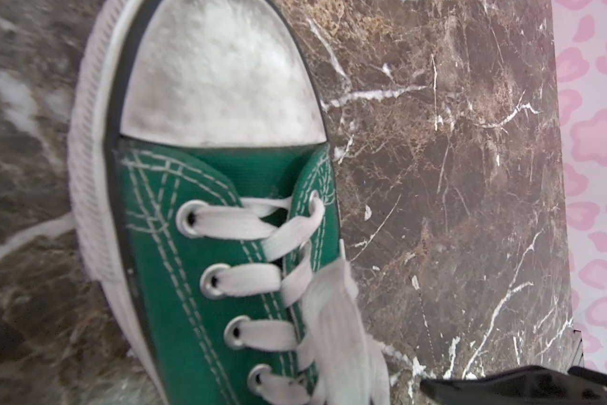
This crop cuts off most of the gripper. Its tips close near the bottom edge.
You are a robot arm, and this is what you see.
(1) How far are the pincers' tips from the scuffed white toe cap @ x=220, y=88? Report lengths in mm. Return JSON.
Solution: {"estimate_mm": 92}
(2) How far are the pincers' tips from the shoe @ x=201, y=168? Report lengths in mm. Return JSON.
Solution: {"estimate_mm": 74}
